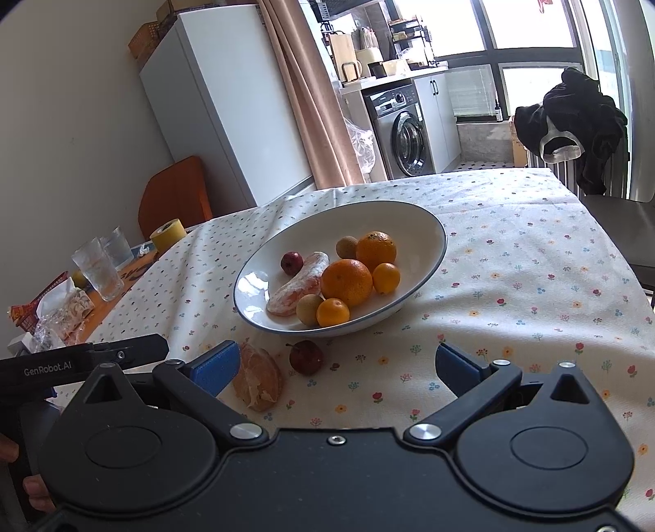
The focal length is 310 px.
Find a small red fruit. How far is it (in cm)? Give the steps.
Location: (306, 356)
Opposite edges: (293, 345), (319, 370)
Size in pixels = sqrt((319 - 293)^2 + (370 - 345)^2) = 36 px
Real size: about 2.8 cm
Depth = focal length * real size / size in pixels = 310 * 2.8 / 36 = 24.1 cm
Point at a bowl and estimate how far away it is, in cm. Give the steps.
Location: (429, 229)
Opposite edges: (236, 311), (444, 230)
Size in pixels = sqrt((444 - 236)^2 + (311 - 230)^2) = 223 px
Real size: about 20.0 cm
Depth = focal length * real size / size in pixels = 310 * 20.0 / 223 = 27.8 cm
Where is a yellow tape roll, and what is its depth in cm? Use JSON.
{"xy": [168, 233], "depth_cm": 59.2}
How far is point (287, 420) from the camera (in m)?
0.196
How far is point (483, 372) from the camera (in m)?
0.088
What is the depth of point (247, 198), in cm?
112.2
